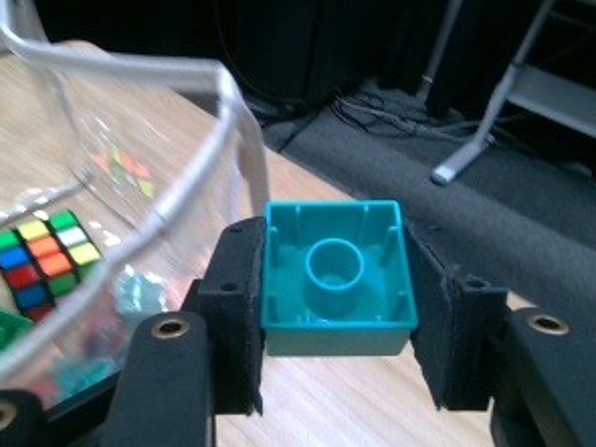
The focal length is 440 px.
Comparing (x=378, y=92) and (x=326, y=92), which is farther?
(x=378, y=92)

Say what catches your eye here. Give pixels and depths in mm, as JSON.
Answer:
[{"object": "small colour cube", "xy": [43, 261], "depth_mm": 275}, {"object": "teal brick", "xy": [334, 267], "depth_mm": 97}]

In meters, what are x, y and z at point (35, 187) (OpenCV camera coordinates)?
(-0.243, -0.034, 0.403)

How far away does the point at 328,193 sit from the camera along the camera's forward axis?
1.534 ft

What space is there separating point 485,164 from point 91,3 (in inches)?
61.04

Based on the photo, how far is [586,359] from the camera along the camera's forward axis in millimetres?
59

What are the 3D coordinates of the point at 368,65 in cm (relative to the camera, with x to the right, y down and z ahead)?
(33.2, -74.2, 206.6)

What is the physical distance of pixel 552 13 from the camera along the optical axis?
4.967 ft

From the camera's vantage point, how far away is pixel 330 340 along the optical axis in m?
0.088

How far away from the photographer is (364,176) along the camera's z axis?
1609 millimetres

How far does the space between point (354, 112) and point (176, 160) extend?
5.205ft

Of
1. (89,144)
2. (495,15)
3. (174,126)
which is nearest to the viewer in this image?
(89,144)

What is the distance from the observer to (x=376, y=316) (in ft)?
0.302

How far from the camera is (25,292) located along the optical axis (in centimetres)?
26.3

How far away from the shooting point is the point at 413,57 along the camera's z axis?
208.8 centimetres

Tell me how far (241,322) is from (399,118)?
2.004 meters

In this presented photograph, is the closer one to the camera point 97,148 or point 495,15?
point 97,148

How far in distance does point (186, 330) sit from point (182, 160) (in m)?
0.422
